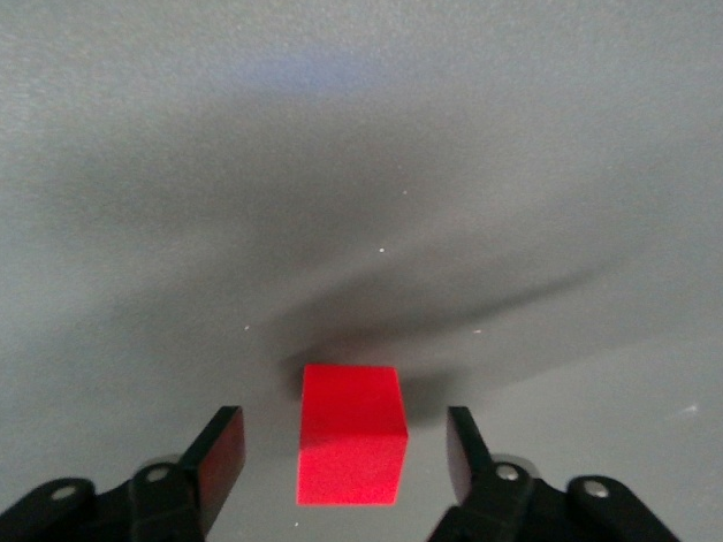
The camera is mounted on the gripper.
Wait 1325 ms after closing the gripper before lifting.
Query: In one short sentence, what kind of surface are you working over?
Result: It is a plain, smooth grey surface with a few small pale specks.
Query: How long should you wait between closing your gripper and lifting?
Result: 1325 ms
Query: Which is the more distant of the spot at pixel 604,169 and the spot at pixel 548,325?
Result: The spot at pixel 548,325
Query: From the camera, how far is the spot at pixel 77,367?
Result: Around 156 mm
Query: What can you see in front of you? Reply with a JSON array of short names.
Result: ["red block", "two black gripper fingers", "grey surface"]
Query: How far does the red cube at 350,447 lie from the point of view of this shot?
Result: Around 137 mm
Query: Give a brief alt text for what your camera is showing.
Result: Red block between black gripper fingers
